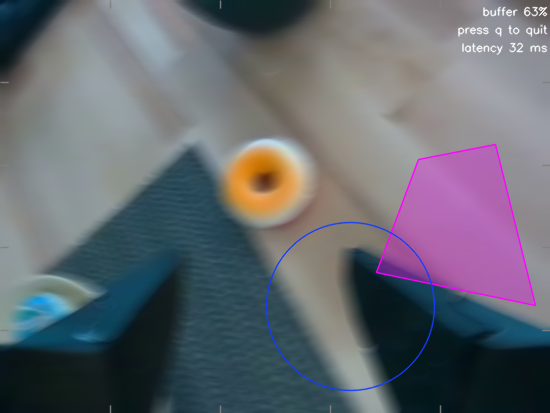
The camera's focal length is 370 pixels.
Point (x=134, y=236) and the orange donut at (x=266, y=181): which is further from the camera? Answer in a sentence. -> Of point (x=134, y=236) and the orange donut at (x=266, y=181), the one farther from the camera is point (x=134, y=236).
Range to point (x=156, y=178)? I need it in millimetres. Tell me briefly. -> The range from the camera to point (x=156, y=178) is 250 millimeters.
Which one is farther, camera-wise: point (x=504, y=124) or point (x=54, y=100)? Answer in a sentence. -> In terms of distance to the camera, between point (x=504, y=124) and point (x=54, y=100) the larger belongs to point (x=54, y=100).
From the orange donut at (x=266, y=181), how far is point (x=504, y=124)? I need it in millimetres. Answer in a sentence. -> The orange donut at (x=266, y=181) and point (x=504, y=124) sit about 117 millimeters from each other.
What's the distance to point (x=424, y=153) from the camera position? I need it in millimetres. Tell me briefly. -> The camera sees point (x=424, y=153) at a depth of 196 millimeters.
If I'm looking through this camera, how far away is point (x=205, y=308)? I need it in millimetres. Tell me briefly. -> In camera coordinates, point (x=205, y=308) has a depth of 220 millimeters.
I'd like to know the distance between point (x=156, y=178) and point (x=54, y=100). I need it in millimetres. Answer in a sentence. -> Measured in 3D, the distance from point (x=156, y=178) to point (x=54, y=100) is 141 millimeters.
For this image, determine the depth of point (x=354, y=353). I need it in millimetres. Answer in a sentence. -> Seen from the camera, point (x=354, y=353) lies at a depth of 189 millimeters.
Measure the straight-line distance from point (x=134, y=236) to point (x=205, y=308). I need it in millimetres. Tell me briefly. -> The distance separating point (x=134, y=236) and point (x=205, y=308) is roughly 73 millimeters.
